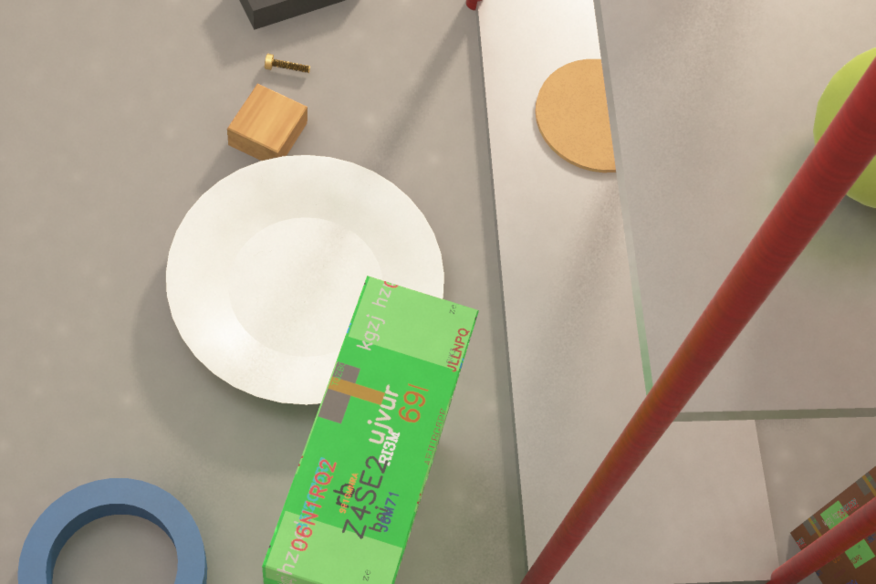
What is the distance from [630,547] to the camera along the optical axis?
830 mm

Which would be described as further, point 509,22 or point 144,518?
point 509,22

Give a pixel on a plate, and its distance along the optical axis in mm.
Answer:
[291, 269], 897 mm

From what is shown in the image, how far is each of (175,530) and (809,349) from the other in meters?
0.413

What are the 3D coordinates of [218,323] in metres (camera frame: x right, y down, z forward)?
(-0.143, 0.021, 0.868)

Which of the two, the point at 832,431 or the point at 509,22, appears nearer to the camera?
the point at 832,431

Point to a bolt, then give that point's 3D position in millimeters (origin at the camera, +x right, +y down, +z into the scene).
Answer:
[285, 65], at (-111, -164, 962)

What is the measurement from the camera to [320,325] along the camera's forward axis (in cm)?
88.1

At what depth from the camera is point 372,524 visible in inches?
24.46

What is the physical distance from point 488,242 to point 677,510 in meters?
0.224

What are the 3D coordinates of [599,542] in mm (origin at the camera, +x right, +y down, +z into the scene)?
(101, 156, 829)

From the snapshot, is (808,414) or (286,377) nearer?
(808,414)

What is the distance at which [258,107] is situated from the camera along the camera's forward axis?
92.6 centimetres

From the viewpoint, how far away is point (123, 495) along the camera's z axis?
0.799 meters

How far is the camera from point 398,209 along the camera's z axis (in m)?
0.909

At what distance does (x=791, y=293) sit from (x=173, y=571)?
43.1 cm

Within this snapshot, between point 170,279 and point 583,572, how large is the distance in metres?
0.324

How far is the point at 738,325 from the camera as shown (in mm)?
434

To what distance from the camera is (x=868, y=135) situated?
329mm
